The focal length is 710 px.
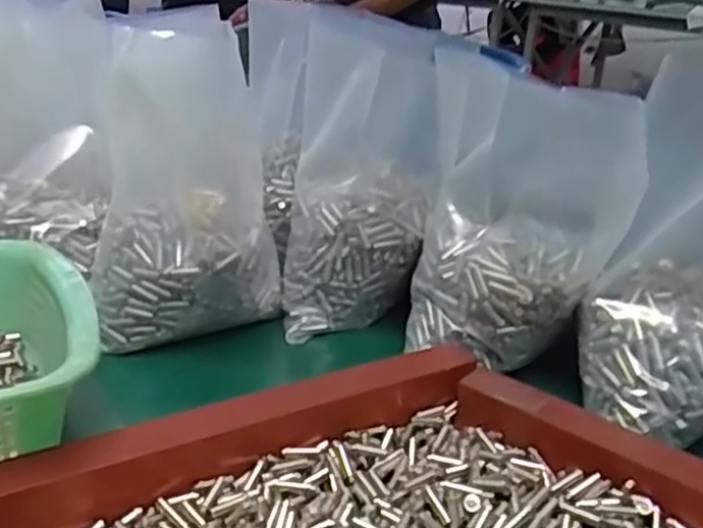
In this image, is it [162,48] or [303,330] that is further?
[303,330]

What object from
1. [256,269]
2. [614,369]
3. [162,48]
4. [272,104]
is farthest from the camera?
[272,104]

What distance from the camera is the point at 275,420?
1.254 feet

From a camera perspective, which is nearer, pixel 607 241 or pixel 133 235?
pixel 607 241

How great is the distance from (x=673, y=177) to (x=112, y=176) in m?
0.41

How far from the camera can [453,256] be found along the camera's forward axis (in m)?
0.47

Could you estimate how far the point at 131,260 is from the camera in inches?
19.40

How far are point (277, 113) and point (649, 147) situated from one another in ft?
1.01

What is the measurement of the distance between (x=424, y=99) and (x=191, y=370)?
0.26 meters

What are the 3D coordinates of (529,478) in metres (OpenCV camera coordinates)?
(0.092, 0.111, 0.370)

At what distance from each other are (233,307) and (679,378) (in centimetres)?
29.4

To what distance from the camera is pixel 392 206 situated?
0.54 m

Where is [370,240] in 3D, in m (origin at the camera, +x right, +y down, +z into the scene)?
(0.014, -0.017, 0.517)

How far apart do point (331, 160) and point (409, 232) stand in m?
0.08

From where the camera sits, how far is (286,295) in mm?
565

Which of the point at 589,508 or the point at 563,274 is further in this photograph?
the point at 563,274

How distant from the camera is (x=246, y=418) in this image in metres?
0.38

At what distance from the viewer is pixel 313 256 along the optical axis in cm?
53.3

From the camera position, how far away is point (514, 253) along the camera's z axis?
474 mm

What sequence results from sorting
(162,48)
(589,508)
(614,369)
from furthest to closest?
(162,48)
(614,369)
(589,508)

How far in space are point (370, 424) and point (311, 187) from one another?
0.20 m

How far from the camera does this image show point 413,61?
1.547ft

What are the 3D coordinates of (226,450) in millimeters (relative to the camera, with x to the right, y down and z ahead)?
(-65, 97, 372)
